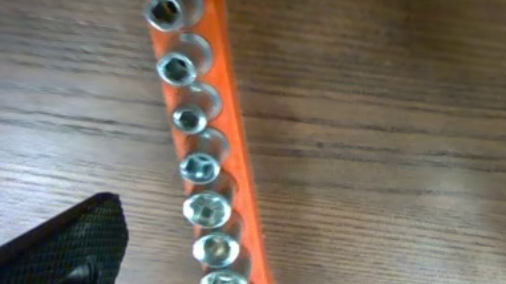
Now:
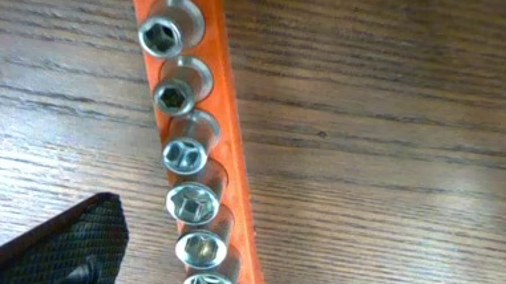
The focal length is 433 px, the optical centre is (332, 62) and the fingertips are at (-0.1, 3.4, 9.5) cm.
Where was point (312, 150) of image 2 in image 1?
[311, 159]
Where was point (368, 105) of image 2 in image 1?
[359, 118]
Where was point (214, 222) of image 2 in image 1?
[227, 225]
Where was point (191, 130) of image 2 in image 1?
[205, 146]
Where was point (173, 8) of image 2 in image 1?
[186, 43]
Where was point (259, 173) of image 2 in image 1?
[265, 181]
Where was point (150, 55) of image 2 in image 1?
[168, 83]
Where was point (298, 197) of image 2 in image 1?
[300, 202]
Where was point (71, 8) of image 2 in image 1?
[98, 44]
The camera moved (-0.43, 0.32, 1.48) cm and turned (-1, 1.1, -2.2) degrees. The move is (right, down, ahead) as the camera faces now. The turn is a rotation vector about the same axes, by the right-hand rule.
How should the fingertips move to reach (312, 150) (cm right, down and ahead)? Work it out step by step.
Match in image 1: (311, 159)
Lens distortion: small
Corrected for the turn = (311, 159) rotated by (1, -1.1, 2.2) degrees = (299, 150)
Disparity in x = 299 - 312 = -13 px
Pixels from centre = 299 - 332 = -33 px
Depth = (focal length * move right - pixels from centre * move ahead) / disparity = (433 * (-0.43) - (-33) * 1.48) / (-13) = (-186.19 - (-48.84)) / (-13) = -137.35 / (-13) = 10.6 cm
Right of the camera = (x - centre x) * depth / focal length = (312 - 332) * 10.6 / 433 = -0.5 cm
Down from the camera = (y - centre y) * depth / focal length = (150 - 62) * 10.6 / 433 = 2.2 cm
Offset = (right, down, depth) - fingertips = (-0.5, 2.2, 10.6) - (-0.1, 3.4, 9.5) = (-0.4, -1.2, 1.1) cm
Between the fingers? maybe
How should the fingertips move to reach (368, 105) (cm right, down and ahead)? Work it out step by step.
Match in image 1: (359, 118)
Lens distortion: small
Corrected for the turn = (359, 118) rotated by (1, -1.1, 2.2) degrees = (349, 111)
Disparity in x = 349 - 368 = -19 px
Pixels from centre = 349 - 332 = 17 px
Depth = (focal length * move right - pixels from centre * move ahead) / disparity = (433 * (-0.43) - 17 * 1.48) / (-19) = (-186.19 - 25.16) / (-19) = -211.35 / (-19) = 11.1 cm
Right of the camera = (x - centre x) * depth / focal length = (368 - 332) * 11.1 / 433 = 0.9 cm
Down from the camera = (y - centre y) * depth / focal length = (105 - 62) * 11.1 / 433 = 1.1 cm
Offset = (right, down, depth) - fingertips = (0.9, 1.1, 11.1) - (-0.1, 3.4, 9.5) = (1.0, -2.3, 1.6) cm
Between the fingers? no
